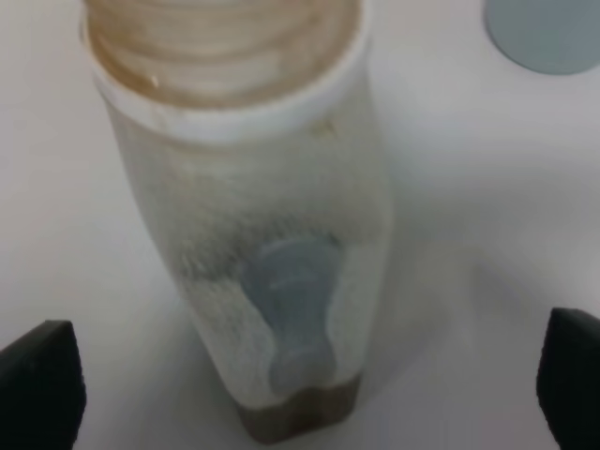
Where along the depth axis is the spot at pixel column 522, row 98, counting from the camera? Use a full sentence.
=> The distance between the lens and the spot at pixel column 522, row 98 is 29.3cm.
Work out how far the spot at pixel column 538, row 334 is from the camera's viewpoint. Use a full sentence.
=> The estimated depth of the spot at pixel column 538, row 334 from the camera is 22.8cm.
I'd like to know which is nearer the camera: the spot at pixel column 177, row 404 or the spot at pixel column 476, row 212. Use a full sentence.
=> Of the spot at pixel column 177, row 404 and the spot at pixel column 476, row 212, the one in front from the camera's view is the spot at pixel column 177, row 404.
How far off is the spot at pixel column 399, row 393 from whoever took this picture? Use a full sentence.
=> The spot at pixel column 399, row 393 sits 21.5cm from the camera.
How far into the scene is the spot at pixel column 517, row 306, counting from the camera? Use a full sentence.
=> In this image, the depth of the spot at pixel column 517, row 306 is roughly 23.4cm.
